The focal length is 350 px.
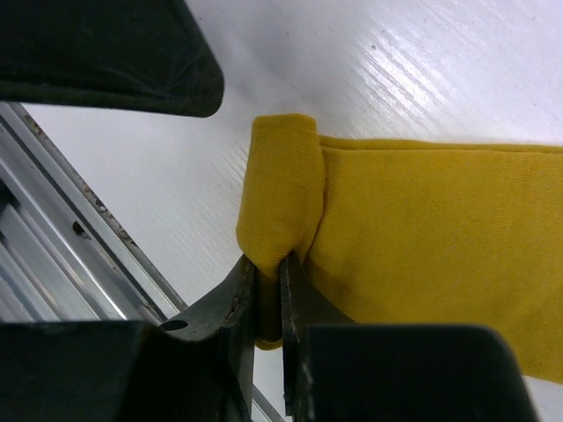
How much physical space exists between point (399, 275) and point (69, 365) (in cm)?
12.2

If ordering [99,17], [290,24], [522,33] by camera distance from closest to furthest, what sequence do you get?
1. [99,17]
2. [522,33]
3. [290,24]

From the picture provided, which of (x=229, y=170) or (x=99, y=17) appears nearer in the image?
(x=99, y=17)

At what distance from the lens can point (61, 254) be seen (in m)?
0.213

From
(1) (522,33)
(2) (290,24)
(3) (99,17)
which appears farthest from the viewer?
(2) (290,24)

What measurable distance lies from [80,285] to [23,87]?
0.181 m

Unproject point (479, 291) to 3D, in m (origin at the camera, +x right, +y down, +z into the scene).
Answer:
(0.071, 0.028, 0.125)

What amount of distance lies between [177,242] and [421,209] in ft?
0.393

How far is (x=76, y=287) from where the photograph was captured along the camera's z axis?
0.213 m

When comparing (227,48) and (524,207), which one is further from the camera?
(227,48)

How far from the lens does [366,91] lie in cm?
13.9

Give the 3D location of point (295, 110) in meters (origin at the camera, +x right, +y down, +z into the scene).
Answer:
(0.005, -0.045, 0.150)

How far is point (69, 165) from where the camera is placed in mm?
203

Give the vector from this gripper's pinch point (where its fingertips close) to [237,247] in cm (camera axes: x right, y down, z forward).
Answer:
(-1.7, -0.3, 2.0)

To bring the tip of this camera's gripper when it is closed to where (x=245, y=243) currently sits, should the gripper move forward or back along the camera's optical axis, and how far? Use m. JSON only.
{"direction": "back", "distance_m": 0.021}

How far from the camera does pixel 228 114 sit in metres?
0.162

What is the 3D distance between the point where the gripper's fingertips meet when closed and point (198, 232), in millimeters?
47

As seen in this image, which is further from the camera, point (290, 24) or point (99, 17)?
point (290, 24)

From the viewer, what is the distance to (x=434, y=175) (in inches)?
5.06

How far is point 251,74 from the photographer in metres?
0.155

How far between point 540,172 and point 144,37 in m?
0.128

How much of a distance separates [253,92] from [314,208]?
6.2 cm

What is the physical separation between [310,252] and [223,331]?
8.1 cm

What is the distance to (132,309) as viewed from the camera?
8.13 inches

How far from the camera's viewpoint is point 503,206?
121 millimetres

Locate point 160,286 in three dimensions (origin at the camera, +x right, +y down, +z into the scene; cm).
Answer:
(-6.9, 4.1, 19.4)

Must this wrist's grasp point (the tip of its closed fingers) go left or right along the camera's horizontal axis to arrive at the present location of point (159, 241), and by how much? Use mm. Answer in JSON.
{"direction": "left", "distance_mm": 61}
